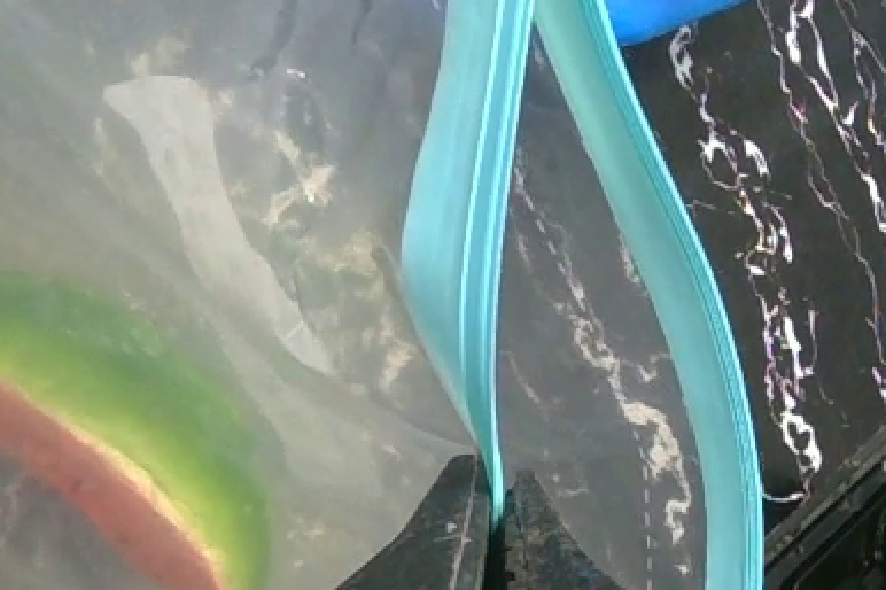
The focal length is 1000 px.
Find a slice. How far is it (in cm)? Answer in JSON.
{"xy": [35, 363], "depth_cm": 35.1}
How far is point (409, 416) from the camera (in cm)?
43.6
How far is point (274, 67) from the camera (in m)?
0.417
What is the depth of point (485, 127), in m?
0.131
